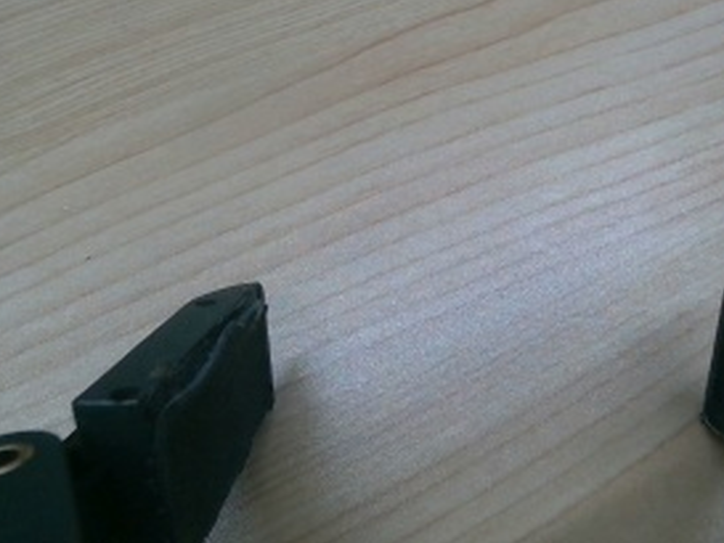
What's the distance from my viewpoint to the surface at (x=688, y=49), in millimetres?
140 millimetres
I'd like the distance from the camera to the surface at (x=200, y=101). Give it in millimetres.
147 millimetres
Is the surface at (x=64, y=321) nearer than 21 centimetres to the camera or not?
Yes
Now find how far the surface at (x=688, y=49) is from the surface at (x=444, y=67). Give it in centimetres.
6 centimetres
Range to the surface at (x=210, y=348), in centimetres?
8 centimetres
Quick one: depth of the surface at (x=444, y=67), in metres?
0.14 metres
